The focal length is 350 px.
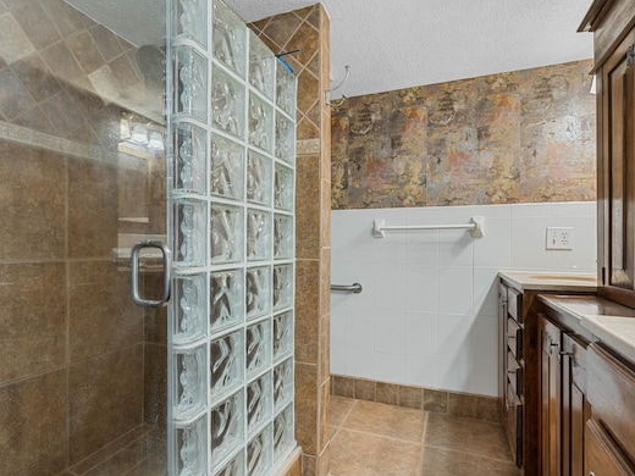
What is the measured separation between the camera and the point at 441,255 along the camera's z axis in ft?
7.60

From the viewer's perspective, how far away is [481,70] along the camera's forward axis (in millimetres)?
2229

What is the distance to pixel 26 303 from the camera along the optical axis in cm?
114

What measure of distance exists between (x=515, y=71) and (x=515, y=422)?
1.97 m

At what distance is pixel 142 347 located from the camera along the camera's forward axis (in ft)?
3.81

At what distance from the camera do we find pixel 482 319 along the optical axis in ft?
7.34

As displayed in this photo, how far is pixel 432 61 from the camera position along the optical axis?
2.11 metres

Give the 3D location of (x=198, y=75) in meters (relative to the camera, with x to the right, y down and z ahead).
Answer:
(-0.36, -0.49, 1.04)

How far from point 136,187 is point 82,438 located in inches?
38.1

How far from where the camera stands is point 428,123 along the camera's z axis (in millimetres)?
2390

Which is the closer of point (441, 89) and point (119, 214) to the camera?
point (119, 214)

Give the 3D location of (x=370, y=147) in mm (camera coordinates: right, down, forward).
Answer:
(364, -637, 2509)

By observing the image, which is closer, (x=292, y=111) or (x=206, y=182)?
(x=206, y=182)

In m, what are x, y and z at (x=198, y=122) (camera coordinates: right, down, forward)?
(-0.36, -0.34, 1.03)

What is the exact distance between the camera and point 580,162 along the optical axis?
2.15 meters

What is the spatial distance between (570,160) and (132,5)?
91.9 inches

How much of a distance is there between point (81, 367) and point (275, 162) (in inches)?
42.7

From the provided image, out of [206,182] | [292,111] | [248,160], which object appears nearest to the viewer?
[206,182]

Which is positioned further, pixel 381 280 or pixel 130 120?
pixel 381 280

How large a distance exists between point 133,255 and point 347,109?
195 centimetres

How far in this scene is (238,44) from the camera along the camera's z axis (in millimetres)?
1241

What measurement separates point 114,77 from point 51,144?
330mm

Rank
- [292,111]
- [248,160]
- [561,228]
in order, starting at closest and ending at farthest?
[248,160] → [292,111] → [561,228]
